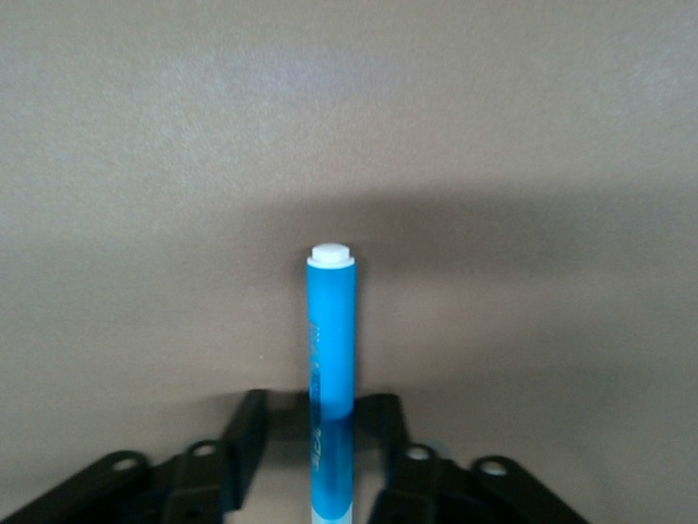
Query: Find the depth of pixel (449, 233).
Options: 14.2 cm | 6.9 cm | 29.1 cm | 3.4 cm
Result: 14.2 cm
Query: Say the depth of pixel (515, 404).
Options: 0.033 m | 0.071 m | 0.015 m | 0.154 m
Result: 0.154 m
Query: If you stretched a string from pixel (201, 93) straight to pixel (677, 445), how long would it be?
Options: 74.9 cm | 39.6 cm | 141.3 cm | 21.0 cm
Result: 21.0 cm
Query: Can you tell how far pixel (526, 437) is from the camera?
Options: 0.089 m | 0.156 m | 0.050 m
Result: 0.156 m
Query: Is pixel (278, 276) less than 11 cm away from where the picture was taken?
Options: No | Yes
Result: No
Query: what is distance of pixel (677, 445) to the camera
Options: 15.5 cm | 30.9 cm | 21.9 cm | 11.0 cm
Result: 15.5 cm
